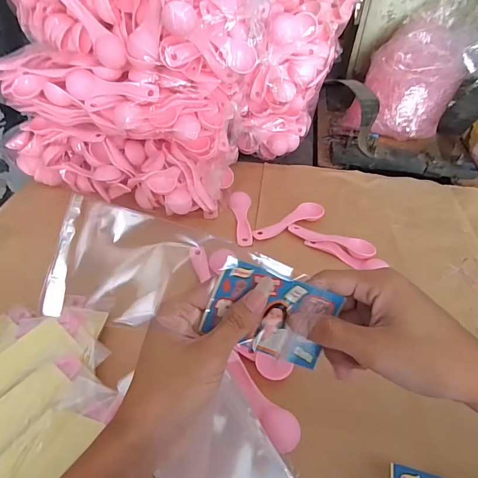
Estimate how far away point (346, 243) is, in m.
0.467
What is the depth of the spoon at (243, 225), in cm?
50.5
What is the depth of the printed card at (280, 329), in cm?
26.3
